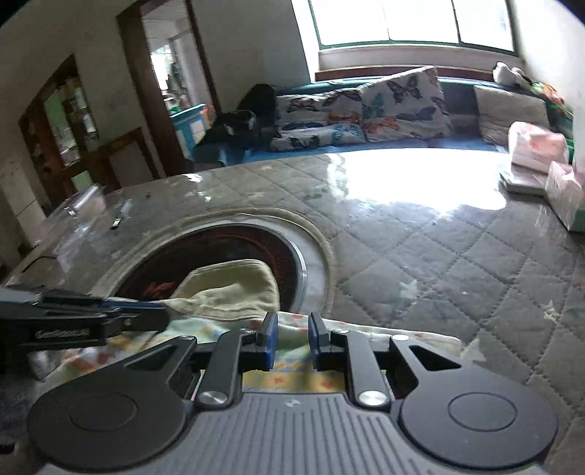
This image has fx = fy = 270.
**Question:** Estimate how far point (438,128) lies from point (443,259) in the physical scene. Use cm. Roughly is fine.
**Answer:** 165 cm.

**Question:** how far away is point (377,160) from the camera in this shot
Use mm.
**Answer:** 415 mm.

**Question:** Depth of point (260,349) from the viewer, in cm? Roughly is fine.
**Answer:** 9 cm.

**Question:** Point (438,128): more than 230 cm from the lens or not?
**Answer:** No.

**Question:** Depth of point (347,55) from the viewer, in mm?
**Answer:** 1997 mm.

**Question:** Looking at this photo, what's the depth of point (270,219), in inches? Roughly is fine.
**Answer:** 13 in.

